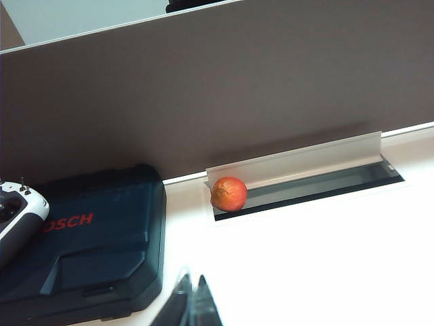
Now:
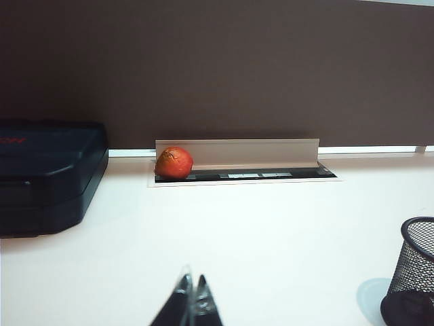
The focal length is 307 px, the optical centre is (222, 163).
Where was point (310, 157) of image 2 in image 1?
[373, 151]
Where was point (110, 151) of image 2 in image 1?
[164, 181]
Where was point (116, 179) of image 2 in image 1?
[177, 217]
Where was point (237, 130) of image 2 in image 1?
[287, 137]
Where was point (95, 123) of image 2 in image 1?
[146, 167]
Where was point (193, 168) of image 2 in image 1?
[248, 188]
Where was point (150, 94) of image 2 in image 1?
[191, 126]
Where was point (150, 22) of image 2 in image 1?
[175, 59]
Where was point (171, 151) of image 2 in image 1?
[223, 185]
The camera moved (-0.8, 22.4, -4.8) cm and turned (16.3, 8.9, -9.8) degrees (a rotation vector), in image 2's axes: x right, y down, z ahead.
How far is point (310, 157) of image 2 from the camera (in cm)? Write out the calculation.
Same point in image 1: (373, 151)
Lens distortion: small
Without the rotation = (373, 151) rotated by (-16.3, -8.9, 9.8) degrees = (315, 259)
Shift in y = 259 - 157 = 102 px
Pixels from centre = 259 - 163 = 96 px
Depth = (focal length * move down - pixels from centre * move ahead) / shift = (307 * 22.4 - 96 * (-4.8)) / 102 = (6876.8 - (-460.8)) / 102 = 7337.6 / 102 = 71.9 cm
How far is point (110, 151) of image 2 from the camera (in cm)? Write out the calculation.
Same point in image 1: (164, 181)
Lens distortion: small
Without the rotation = (164, 181) rotated by (-16.3, -8.9, 9.8) degrees = (97, 259)
Shift in y = 259 - 151 = 108 px
Pixels from centre = 259 - 163 = 96 px
Depth = (focal length * move down - pixels from centre * move ahead) / shift = (307 * 22.4 - 96 * (-4.8)) / 108 = (6876.8 - (-460.8)) / 108 = 7337.6 / 108 = 67.9 cm
